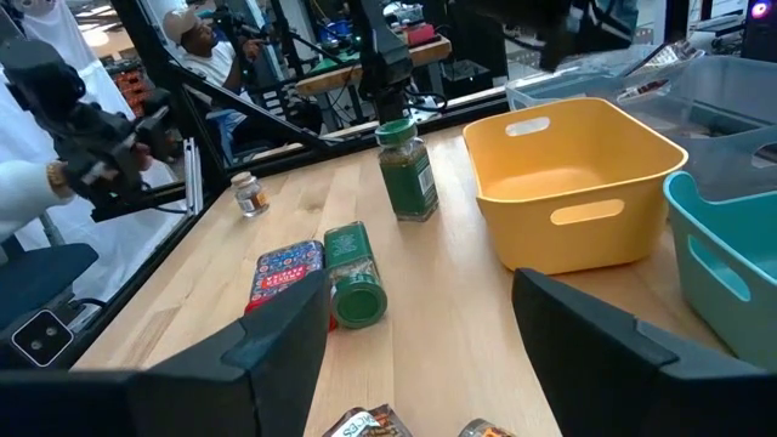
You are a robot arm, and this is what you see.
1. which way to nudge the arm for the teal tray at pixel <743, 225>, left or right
right
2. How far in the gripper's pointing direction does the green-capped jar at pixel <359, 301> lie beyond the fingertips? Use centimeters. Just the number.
17.8
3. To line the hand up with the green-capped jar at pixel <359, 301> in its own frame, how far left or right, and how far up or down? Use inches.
left by 1.2, down by 4.7
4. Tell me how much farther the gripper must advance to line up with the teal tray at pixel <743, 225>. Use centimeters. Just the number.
14.9
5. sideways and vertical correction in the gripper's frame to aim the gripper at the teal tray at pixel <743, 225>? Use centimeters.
right by 23.2, down by 4.1
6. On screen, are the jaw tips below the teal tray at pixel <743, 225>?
yes
